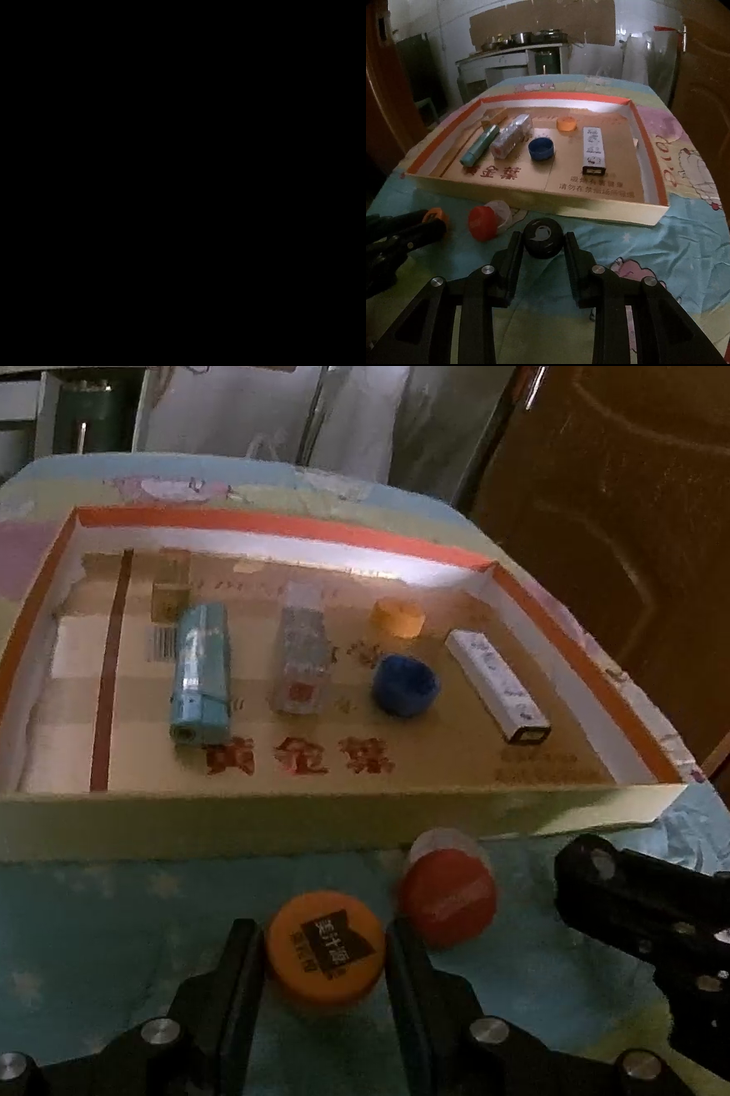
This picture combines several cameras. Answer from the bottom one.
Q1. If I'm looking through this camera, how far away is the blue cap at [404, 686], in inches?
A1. 9.0 inches

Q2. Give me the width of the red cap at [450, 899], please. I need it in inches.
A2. 1.2 inches

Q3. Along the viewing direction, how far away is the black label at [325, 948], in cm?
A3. 12.0 centimetres

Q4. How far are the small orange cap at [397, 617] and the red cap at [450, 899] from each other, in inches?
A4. 6.9 inches

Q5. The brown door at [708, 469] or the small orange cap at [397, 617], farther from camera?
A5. the brown door

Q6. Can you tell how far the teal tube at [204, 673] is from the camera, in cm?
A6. 19.3 centimetres

